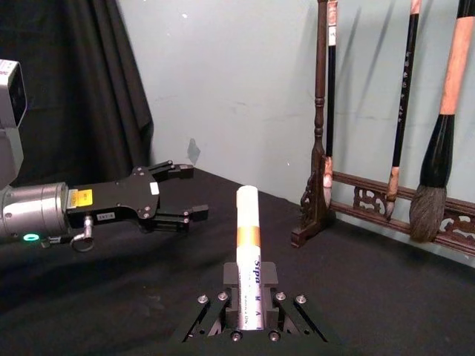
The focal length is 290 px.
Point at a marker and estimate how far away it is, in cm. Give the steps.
Location: (248, 251)
Edges: (236, 258), (260, 257)
Apparent span = √((260 − 236)² + (258 − 257)²) = 24 px
True span ≈ 1.3 cm
Distance from the camera = focal length × true span ÷ apparent span = 290 × 1.3 ÷ 24 = 15.7 cm
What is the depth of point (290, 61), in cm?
47.9
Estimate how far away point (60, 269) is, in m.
0.429
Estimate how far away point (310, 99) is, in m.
0.472
